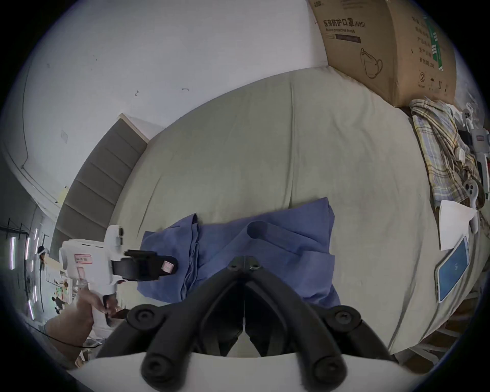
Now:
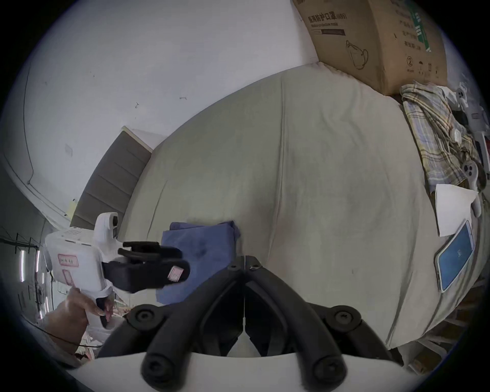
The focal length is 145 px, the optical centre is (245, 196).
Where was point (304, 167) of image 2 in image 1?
[315, 172]
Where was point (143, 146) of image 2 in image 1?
[140, 136]
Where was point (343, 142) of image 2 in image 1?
[355, 149]
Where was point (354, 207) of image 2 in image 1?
[364, 217]
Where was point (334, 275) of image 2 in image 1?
[343, 285]
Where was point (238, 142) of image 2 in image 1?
[243, 138]
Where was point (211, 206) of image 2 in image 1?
[211, 205]
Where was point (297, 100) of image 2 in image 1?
[307, 102]
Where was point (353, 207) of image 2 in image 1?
[364, 216]
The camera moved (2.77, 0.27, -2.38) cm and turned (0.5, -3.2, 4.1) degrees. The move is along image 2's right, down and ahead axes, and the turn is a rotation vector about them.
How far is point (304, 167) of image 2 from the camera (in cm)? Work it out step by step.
Same point in image 1: (315, 172)
Lens distortion: too large to triangulate
Depth: about 27.5 cm
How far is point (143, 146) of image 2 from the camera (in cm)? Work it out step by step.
Same point in image 1: (140, 136)
Lens distortion: too large to triangulate
Depth: about 104.5 cm
